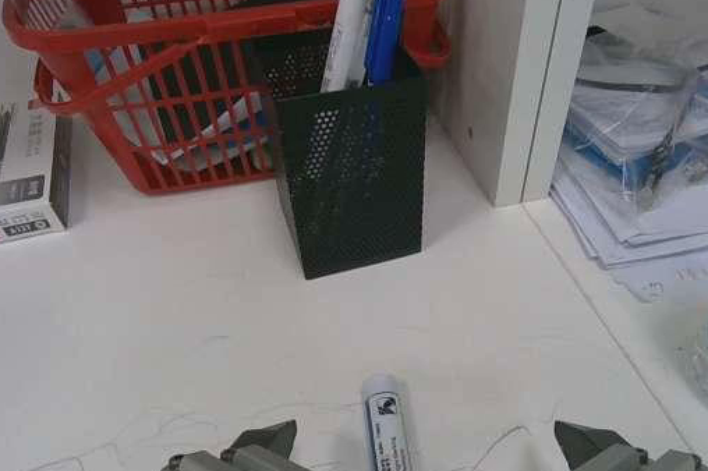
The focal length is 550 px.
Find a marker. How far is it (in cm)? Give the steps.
Location: (386, 434)
Edges: (366, 429), (405, 425)
Apparent span = sqrt((405 - 366)^2 + (429 - 425)^2) = 39 px
Real span: about 1.7 cm
Depth = focal length * real span / apparent span = 550 * 1.7 / 39 = 24.0 cm
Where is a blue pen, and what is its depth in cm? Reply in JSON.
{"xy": [383, 24], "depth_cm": 26.6}
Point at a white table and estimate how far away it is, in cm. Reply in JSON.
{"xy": [127, 374], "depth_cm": 27.1}
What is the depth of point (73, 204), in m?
0.361
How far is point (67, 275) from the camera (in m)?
0.317
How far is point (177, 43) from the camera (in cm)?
27.7
